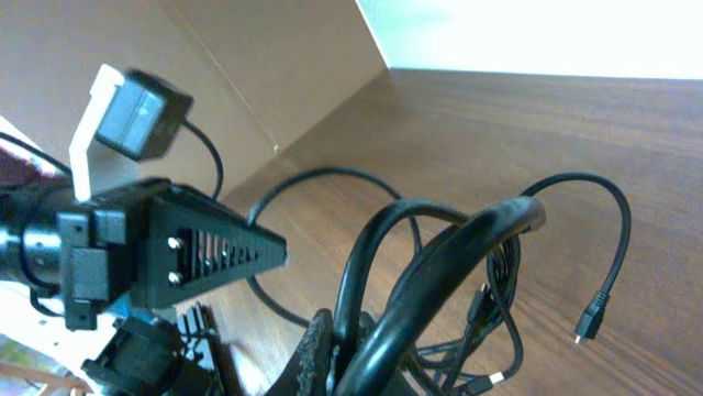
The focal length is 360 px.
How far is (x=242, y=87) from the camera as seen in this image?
0.893 meters

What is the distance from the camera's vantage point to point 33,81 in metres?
0.699

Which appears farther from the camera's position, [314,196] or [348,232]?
[314,196]

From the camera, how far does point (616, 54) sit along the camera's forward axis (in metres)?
0.536

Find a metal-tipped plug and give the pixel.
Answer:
(587, 325)

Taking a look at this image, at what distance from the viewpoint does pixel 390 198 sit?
61.6 centimetres

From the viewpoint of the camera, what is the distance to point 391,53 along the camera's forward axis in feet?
3.297

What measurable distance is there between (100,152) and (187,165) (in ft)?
2.471

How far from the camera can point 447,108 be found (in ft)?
2.419

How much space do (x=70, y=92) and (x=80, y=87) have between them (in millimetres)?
22

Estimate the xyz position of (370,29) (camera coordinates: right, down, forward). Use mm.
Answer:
(63, -475, 1004)

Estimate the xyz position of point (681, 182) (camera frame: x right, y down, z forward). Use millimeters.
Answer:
(366, -17, 388)

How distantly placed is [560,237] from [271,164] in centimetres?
72.7

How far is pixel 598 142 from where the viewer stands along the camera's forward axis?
18.99 inches

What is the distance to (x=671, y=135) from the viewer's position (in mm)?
433

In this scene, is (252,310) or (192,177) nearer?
(252,310)

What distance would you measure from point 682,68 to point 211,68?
2.865 ft

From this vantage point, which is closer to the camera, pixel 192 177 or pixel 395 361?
pixel 395 361
